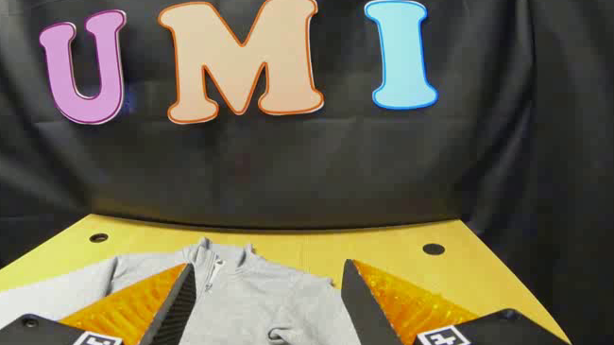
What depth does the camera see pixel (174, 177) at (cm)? 72.9 centimeters.
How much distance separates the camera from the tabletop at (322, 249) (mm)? 694 millimeters.
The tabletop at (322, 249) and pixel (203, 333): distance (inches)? 14.4 inches.
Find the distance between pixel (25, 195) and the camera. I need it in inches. 24.1 inches.
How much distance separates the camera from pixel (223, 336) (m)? 0.389 meters.
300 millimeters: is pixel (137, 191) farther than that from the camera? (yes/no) Yes.
